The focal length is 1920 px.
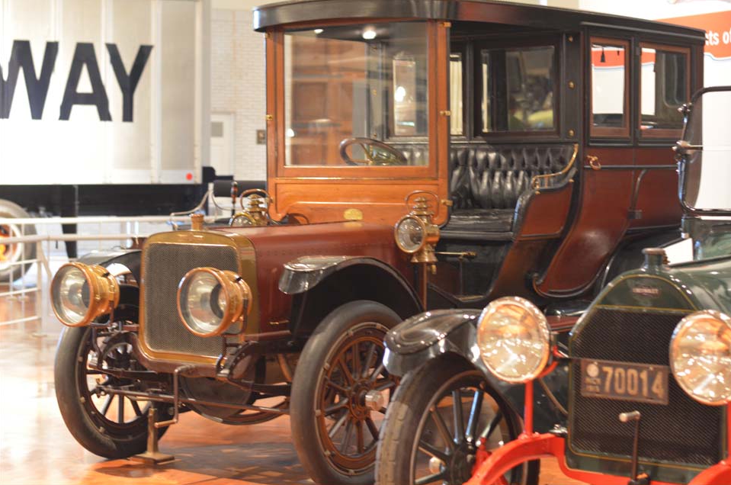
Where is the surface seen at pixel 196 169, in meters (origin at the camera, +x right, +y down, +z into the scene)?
(-1.88, -0.81, 21.33)

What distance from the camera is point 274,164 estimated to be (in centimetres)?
939

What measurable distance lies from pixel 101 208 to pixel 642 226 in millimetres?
11372

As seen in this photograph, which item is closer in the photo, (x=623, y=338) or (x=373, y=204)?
(x=623, y=338)

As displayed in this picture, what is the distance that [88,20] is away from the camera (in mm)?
20211

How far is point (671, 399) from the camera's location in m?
5.24

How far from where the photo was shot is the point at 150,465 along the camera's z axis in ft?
27.1

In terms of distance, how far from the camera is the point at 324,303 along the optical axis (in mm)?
7950

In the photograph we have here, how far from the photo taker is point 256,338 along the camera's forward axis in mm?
7379

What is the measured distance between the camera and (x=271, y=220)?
9.37 metres

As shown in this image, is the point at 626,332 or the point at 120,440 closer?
the point at 626,332

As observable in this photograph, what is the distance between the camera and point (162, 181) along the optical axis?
68.8ft

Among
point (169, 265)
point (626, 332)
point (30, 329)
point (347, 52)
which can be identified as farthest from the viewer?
point (30, 329)

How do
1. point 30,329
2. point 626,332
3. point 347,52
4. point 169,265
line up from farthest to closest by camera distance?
point 30,329 → point 347,52 → point 169,265 → point 626,332

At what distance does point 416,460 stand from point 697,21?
862cm

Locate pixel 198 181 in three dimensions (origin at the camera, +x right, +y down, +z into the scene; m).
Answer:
(-1.86, -0.68, 21.39)

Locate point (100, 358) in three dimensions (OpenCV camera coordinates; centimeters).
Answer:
(-111, 48, 806)

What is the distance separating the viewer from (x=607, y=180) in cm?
984

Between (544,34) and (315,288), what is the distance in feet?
8.60

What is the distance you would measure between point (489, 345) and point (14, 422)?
193 inches

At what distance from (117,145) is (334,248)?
42.5 feet

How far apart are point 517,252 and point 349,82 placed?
1.16 metres

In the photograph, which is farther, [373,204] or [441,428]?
[373,204]
